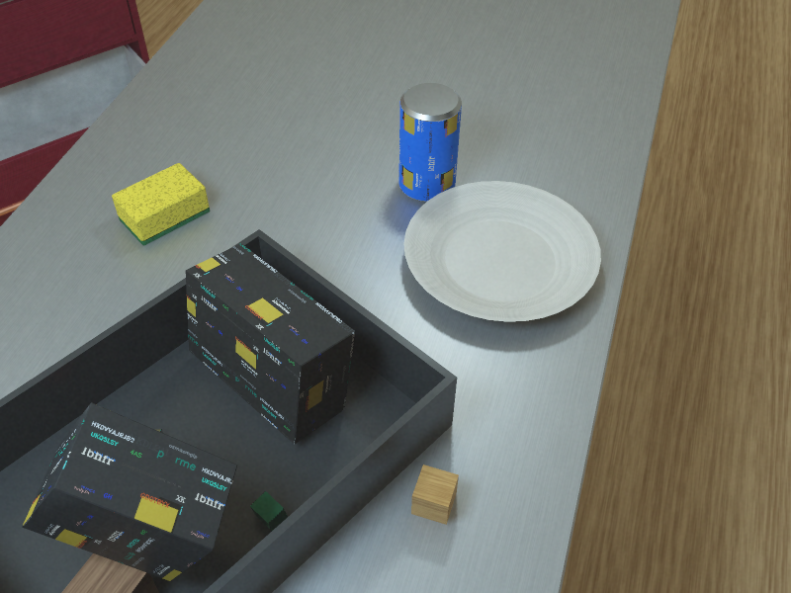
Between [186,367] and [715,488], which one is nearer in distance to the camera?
[186,367]

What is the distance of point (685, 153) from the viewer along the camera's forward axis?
79.95 inches

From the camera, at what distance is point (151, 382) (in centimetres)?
82.4

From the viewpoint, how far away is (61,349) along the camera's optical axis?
2.800 feet

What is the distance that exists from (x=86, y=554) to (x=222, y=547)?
0.111m

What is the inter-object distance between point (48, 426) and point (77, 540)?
183mm

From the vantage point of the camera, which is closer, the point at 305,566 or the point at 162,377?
the point at 305,566

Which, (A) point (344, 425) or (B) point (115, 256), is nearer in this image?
(A) point (344, 425)

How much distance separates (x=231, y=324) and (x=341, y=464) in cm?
15.7

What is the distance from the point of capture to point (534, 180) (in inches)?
40.32

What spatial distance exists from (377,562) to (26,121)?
4.670 ft

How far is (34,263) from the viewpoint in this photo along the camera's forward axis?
0.929 m

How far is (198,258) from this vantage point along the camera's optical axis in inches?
36.85

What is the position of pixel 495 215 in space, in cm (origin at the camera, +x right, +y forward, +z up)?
(11.3, 97.4, 9.1)

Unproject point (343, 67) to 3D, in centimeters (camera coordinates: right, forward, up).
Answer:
(-7.0, 117.2, 31.0)

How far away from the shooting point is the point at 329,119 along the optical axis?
109.8 cm

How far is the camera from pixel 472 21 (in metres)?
1.251

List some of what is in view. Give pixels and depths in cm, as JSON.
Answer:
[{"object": "sponge", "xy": [161, 204], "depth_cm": 93.6}, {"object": "box", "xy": [132, 494], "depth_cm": 59.1}]
